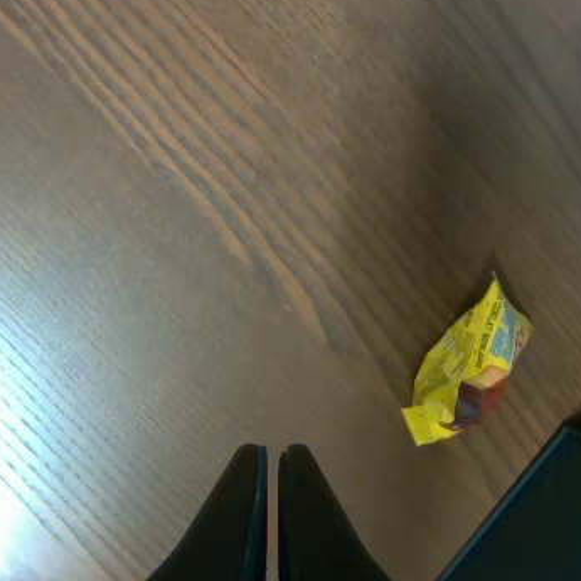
- the yellow packet at [465, 367] length estimate: 92 millimetres
- the yellow packet at [465, 367] - width: 44 millimetres
- the yellow packet at [465, 367] range from camera: 302 millimetres
